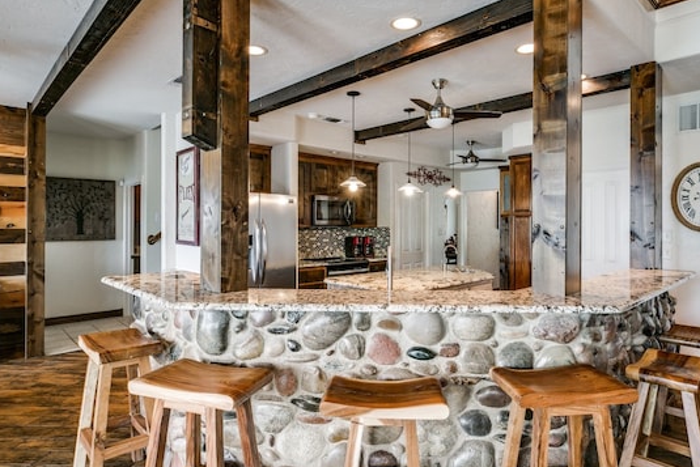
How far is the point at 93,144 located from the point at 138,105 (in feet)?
7.08

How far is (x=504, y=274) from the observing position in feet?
20.4

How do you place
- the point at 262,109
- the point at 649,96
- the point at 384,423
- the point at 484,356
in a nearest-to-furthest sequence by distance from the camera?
the point at 384,423 < the point at 484,356 < the point at 649,96 < the point at 262,109

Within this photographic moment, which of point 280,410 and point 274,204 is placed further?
point 274,204

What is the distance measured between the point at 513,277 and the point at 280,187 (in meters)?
3.22

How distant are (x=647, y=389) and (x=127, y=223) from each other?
20.7ft

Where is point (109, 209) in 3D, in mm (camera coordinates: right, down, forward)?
(-3290, -323, 6541)

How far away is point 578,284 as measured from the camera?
2.24 m

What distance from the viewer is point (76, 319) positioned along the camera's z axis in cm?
628

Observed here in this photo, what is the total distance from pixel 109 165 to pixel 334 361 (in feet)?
18.9

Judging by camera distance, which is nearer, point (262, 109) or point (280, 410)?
point (280, 410)

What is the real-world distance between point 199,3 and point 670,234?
13.8 feet

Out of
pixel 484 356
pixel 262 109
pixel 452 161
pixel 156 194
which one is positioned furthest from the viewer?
pixel 452 161

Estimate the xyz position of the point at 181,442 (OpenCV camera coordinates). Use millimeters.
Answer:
(-785, 977, 2212)

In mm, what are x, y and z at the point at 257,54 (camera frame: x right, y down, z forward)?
(-652, -1265, 3336)

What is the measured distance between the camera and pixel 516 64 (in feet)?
11.4

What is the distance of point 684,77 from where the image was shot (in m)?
3.61

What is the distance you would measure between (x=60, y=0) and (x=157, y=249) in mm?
3546

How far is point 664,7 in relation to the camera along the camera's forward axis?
3253 millimetres

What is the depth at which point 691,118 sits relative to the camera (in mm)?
4015

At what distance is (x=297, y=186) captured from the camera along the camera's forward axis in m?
5.75

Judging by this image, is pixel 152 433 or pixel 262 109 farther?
pixel 262 109

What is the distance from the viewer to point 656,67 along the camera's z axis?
10.9 feet
